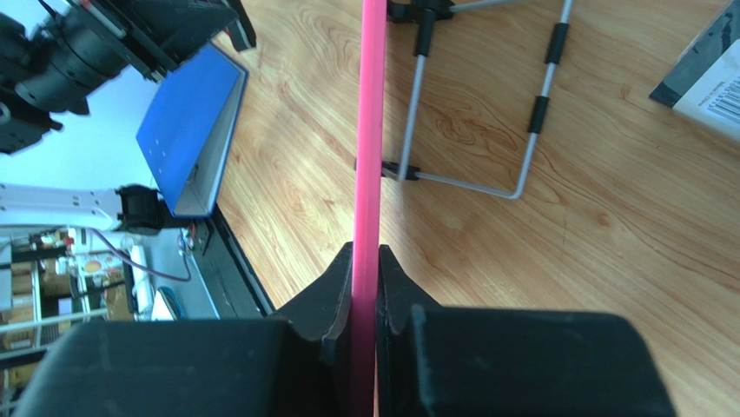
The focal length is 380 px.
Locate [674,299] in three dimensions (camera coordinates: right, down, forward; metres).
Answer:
(0.186, 0.056, 0.223)

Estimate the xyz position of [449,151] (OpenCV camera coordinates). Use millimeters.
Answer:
(75, -49, 335)

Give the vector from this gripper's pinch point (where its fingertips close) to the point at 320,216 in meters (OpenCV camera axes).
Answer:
(-0.057, -0.004, 0.325)

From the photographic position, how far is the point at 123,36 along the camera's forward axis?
1.060 ft

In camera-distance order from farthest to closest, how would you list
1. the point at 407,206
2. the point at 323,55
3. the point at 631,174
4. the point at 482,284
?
the point at 323,55 > the point at 407,206 > the point at 482,284 > the point at 631,174

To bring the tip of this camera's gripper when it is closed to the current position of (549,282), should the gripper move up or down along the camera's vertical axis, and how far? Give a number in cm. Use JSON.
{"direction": "down", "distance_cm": 3.9}

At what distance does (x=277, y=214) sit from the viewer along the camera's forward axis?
549 mm

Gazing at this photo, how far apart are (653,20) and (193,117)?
66.5 cm

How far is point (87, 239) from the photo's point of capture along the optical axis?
102.1 cm

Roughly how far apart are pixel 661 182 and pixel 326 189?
0.332m

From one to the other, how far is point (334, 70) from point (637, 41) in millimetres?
306

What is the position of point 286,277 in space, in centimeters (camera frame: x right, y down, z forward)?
(-11.3, 10.2, 53.4)

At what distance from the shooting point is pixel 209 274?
72.4 cm

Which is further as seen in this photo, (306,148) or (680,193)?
(306,148)

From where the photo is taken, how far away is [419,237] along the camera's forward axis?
0.361 m

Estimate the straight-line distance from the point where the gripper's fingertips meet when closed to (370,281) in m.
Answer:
0.050

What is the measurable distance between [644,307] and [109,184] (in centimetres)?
107.5

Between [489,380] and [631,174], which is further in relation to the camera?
[631,174]

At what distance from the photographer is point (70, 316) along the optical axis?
385.9cm

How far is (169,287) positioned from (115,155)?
1.124 feet

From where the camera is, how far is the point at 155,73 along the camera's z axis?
0.344 m

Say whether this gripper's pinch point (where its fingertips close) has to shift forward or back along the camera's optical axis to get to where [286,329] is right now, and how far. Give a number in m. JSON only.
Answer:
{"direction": "back", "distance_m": 0.117}

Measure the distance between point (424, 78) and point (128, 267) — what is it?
1.087 m

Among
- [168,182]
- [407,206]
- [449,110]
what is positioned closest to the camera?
[449,110]

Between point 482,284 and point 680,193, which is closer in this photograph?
point 680,193

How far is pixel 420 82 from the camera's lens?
0.353 meters

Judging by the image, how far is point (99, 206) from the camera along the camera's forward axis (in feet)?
2.058
